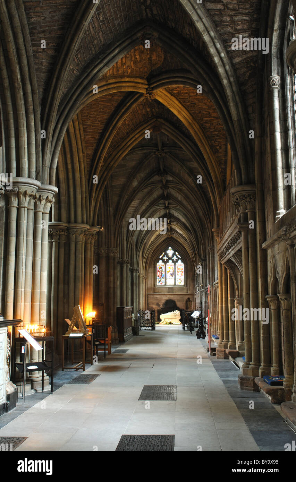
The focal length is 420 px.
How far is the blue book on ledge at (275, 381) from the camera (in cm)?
752.7
